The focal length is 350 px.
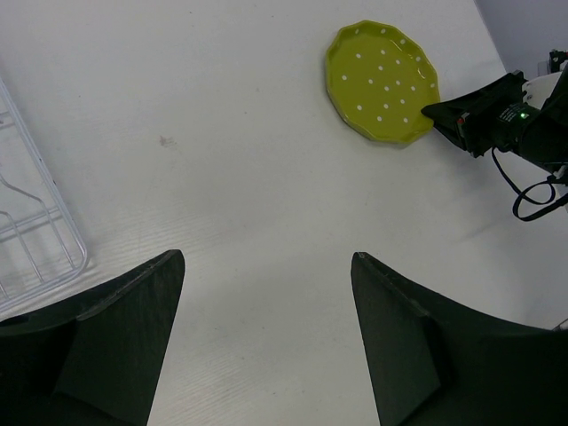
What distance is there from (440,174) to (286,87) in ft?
0.886

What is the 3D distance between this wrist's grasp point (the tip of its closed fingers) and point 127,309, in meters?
0.066

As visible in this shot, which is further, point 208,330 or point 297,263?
point 297,263

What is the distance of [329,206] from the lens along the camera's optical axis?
459mm

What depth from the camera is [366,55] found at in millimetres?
518

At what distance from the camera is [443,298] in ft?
0.306

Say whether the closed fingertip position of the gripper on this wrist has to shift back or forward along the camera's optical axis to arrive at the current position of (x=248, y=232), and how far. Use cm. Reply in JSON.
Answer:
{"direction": "forward", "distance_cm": 26.8}

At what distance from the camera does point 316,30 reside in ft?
1.661

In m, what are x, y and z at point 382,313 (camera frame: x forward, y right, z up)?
(0.105, 0.031, -0.029)

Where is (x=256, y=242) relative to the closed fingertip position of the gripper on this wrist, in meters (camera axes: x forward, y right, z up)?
(0.268, -0.024, -0.012)

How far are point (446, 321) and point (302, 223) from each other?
36.9 cm

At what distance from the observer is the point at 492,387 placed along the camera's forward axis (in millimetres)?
56

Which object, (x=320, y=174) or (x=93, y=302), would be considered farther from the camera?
(x=320, y=174)

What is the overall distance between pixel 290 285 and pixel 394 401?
32.8cm

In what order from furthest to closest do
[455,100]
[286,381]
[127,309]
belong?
[455,100] → [286,381] → [127,309]

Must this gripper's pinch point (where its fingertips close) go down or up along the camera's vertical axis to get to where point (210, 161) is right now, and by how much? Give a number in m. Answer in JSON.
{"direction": "up", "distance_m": 0.086}

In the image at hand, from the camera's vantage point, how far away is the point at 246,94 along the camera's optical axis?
1.477 feet

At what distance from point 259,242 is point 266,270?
0.034m

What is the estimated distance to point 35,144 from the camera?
0.361 metres

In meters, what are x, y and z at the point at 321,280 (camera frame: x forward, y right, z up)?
(0.436, 0.052, -0.078)

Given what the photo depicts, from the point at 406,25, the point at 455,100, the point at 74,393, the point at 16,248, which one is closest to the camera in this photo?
the point at 74,393

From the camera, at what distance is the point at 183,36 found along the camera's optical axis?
436 millimetres

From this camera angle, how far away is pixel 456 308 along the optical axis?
85 mm

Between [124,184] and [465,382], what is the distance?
15.25 inches

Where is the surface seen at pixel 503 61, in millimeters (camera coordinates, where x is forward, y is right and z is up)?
(681, 444, 312)

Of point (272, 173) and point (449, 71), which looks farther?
point (449, 71)

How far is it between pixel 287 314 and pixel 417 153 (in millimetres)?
312
